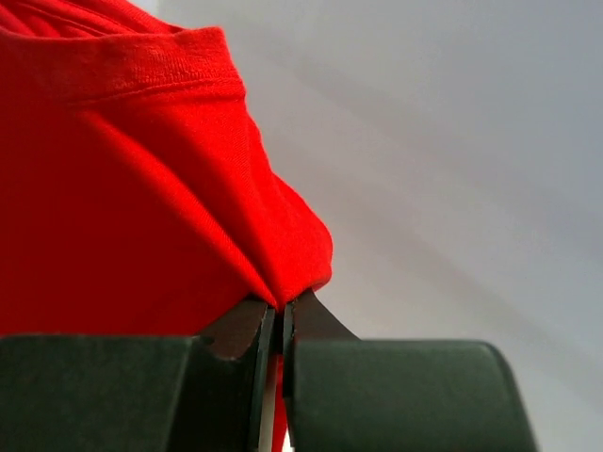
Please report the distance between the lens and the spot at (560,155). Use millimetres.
509 millimetres
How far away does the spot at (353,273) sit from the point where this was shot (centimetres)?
74.7 centimetres
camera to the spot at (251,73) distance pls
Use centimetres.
73.8 centimetres
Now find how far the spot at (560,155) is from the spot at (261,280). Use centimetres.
55.8 centimetres
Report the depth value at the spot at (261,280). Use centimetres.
11.2 centimetres
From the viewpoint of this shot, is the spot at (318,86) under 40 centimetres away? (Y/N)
N
